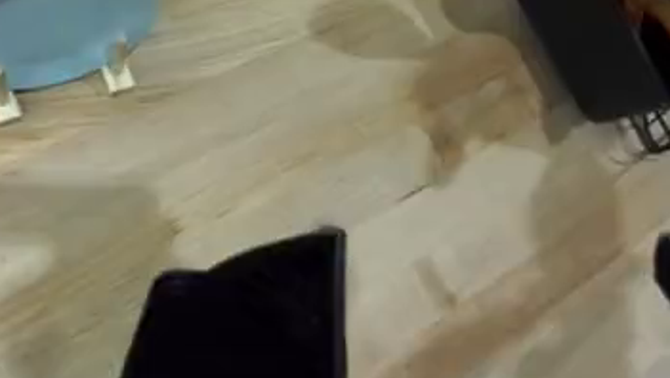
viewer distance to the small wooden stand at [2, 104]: 0.404 metres
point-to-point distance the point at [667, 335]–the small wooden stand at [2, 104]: 0.539 metres
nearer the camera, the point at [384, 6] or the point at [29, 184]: The point at [29, 184]
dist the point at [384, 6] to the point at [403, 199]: 0.148 metres
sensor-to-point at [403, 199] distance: 0.514 metres
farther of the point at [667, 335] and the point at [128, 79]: The point at [667, 335]
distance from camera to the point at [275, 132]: 0.483 metres
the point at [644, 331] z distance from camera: 0.584 metres
